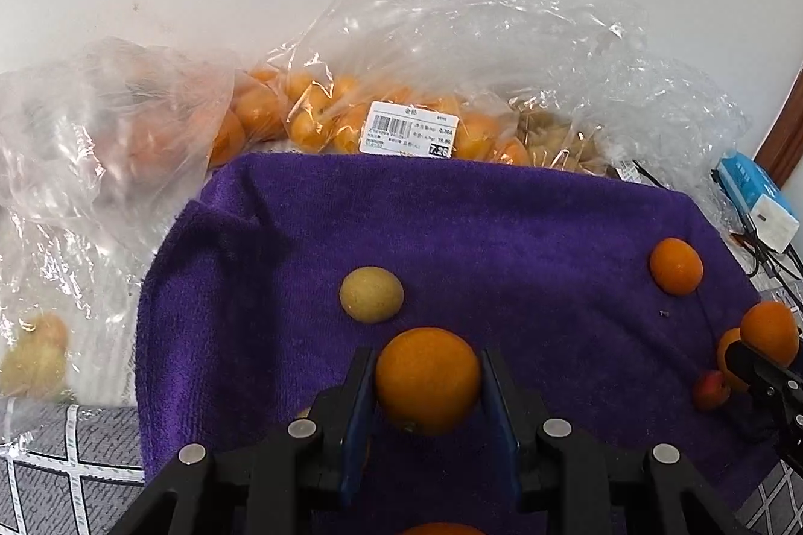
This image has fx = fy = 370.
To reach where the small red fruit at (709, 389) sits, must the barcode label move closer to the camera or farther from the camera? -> closer
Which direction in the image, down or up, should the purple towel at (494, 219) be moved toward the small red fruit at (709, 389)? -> down
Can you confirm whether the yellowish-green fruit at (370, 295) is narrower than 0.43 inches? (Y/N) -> N
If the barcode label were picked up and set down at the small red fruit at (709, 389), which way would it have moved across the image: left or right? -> right
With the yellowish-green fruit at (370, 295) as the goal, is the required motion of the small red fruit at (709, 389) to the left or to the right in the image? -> left
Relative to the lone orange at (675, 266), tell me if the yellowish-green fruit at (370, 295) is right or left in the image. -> left
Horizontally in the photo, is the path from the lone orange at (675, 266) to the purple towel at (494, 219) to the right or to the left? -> left
